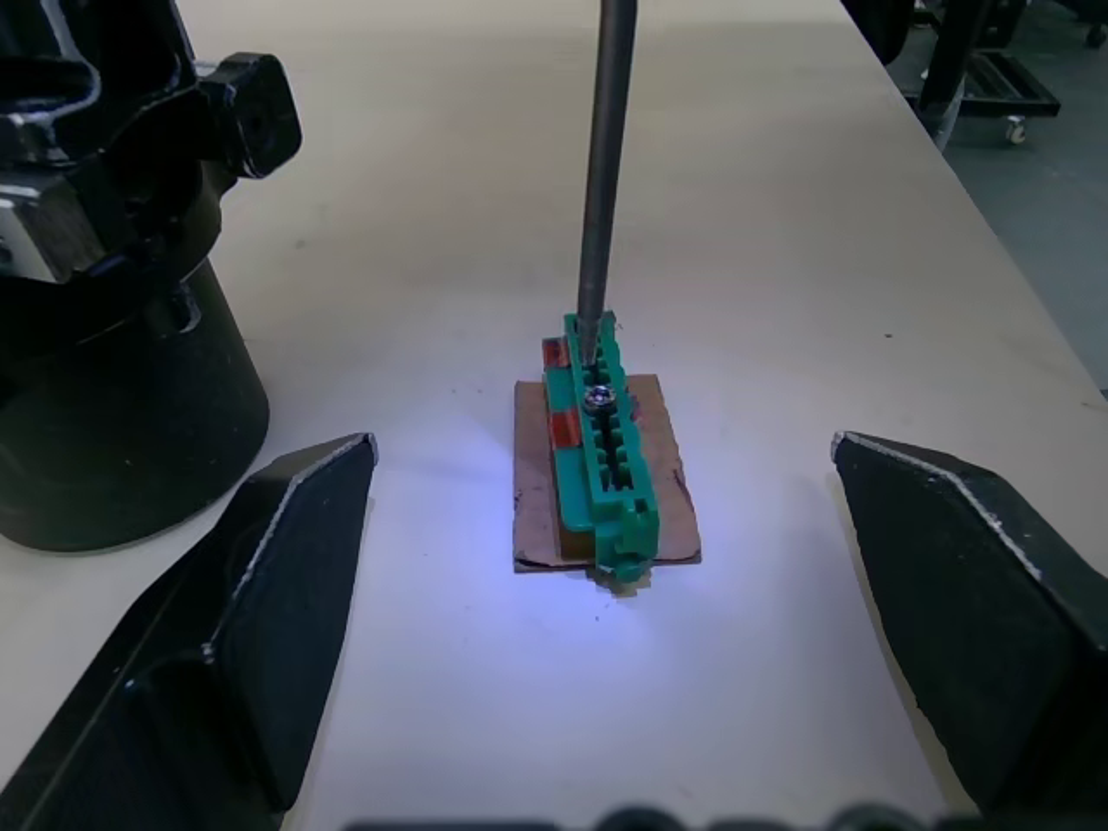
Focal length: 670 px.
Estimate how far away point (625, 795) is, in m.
0.077
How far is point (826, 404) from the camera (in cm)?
11.7
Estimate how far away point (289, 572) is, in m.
0.071
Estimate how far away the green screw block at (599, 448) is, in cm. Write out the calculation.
Physical size ≈ 1.3 cm
Edges: (554, 456), (639, 442)
Size in pixels = sqrt((639 - 554)^2 + (456 - 442)^2) = 86 px
Depth = focal length * physical size / size in pixels = 670 * 1.3 / 86 = 10.1 cm
